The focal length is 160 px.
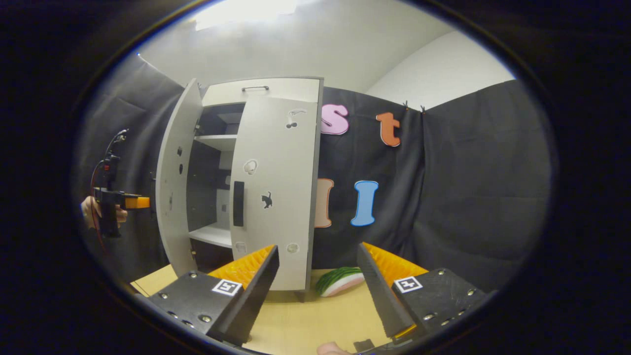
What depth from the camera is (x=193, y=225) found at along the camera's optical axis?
0.522 metres

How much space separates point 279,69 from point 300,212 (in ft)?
7.202

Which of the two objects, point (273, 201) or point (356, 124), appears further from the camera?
point (356, 124)

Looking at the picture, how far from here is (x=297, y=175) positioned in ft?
1.647

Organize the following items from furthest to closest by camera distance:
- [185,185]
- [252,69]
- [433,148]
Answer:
[252,69] > [433,148] > [185,185]

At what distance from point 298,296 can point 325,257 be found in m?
0.359

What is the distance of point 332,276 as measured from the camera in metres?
0.649

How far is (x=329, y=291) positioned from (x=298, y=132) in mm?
797

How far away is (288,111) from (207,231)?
26.61 inches

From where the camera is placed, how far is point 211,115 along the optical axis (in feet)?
1.812

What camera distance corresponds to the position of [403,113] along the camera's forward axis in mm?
958

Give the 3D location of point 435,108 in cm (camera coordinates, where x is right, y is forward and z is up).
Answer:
(91.2, 83.1, 63.0)

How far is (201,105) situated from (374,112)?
100.0 cm

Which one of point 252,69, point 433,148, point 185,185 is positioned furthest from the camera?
point 252,69

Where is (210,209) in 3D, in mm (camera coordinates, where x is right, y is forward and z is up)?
(-541, 669, -166)

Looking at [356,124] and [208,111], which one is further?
[356,124]

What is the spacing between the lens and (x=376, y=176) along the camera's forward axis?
0.917m

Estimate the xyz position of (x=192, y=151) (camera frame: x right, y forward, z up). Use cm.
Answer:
(-49.6, 48.8, 13.6)

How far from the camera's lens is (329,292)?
58.6cm

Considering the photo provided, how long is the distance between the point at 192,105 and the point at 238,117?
0.273 m

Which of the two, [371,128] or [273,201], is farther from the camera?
[371,128]

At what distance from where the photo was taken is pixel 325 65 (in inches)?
61.46

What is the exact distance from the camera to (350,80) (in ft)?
6.086
